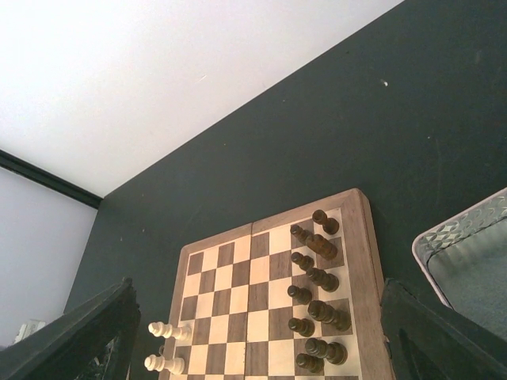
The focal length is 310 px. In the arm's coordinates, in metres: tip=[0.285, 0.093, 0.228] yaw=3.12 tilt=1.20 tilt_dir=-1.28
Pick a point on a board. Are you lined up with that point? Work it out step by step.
Board: at (234, 276)
Where the gripper would land if it went straight down: (435, 371)
Gap right in the image ≈ -0.187 m
Gap up in the image ≈ 0.111 m
Image right, in the arm's axes = (cos(yaw), sin(yaw)) = (cos(3.12), sin(3.12)) = (-1.000, 0.022)
Image up, in the arm's axes = (-sin(yaw), cos(yaw)) = (-0.022, -1.000)
Move = gap right × image right + gap up × image up = -0.187 × (-1.000, 0.022) + 0.111 × (-0.022, -1.000) = (0.185, -0.115) m
Goal = tip + move = (0.285, 0.093) + (0.185, -0.115) = (0.470, -0.022) m
Distance to move = √(0.185² + (-0.115)²) = 0.218 m
Lined up (within 0.02 m)? 0.218 ≥ 0.02, so no
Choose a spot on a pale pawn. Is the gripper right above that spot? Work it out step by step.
Pale pawn: at (154, 363)
Where the gripper would land if it went straight down: (435, 371)
Gap right in the image ≈ -0.265 m
Gap up in the image ≈ 0.017 m
Image right, in the arm's axes = (cos(yaw), sin(yaw)) = (cos(3.12), sin(3.12)) = (-1.000, 0.022)
Image up, in the arm's axes = (-sin(yaw), cos(yaw)) = (-0.022, -1.000)
Move = gap right × image right + gap up × image up = -0.265 × (-1.000, 0.022) + 0.017 × (-0.022, -1.000) = (0.265, -0.023) m
Goal = tip + move = (0.285, 0.093) + (0.265, -0.023) = (0.550, 0.070) m
Distance to move = √(0.265² + (-0.023)²) = 0.266 m
Lined up (within 0.02 m)? 0.266 ≥ 0.02, so no
